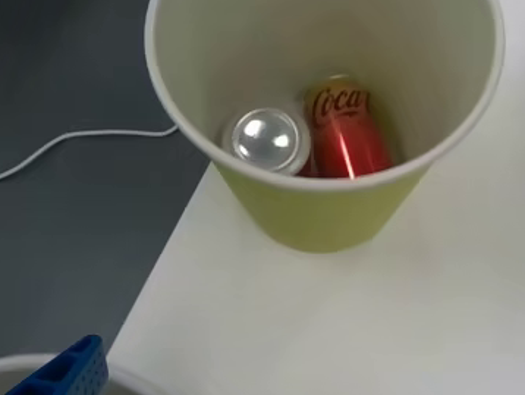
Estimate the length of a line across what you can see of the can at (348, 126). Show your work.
Real size ~ 5.6 cm
Opposite edges: (313, 138), (373, 118)
Apparent size = sqrt((373 - 313)**2 + (138 - 118)**2) = 63 px
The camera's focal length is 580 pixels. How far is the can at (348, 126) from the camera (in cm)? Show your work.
Distance from the camera = focal length * real size / apparent size = 580 * 5.6 / 63 = 51.6 cm
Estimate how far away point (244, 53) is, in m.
0.471
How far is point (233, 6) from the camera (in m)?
0.425
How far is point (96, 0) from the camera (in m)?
1.554
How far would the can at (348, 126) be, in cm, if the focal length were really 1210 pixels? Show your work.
Distance from the camera = focal length * real size / apparent size = 1210 * 5.6 / 63 = 107.6 cm
